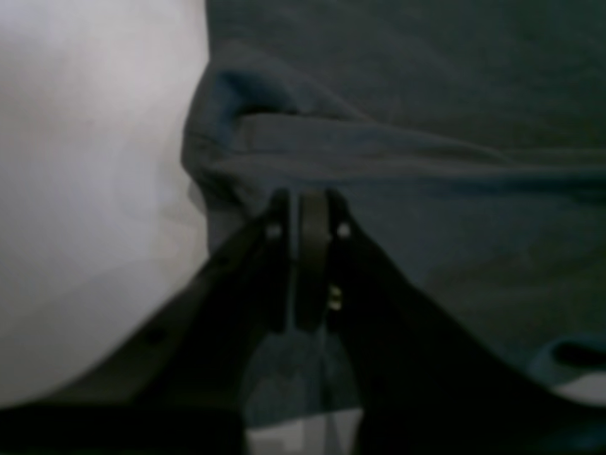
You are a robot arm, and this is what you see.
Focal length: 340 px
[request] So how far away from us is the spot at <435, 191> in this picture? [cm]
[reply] 14.5
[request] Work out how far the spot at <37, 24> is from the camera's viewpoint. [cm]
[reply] 15.7
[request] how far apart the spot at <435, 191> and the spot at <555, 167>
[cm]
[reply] 5.2
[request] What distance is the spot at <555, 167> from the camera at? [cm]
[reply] 14.5
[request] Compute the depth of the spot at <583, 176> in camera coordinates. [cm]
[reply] 14.4
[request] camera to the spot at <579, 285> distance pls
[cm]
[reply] 14.4
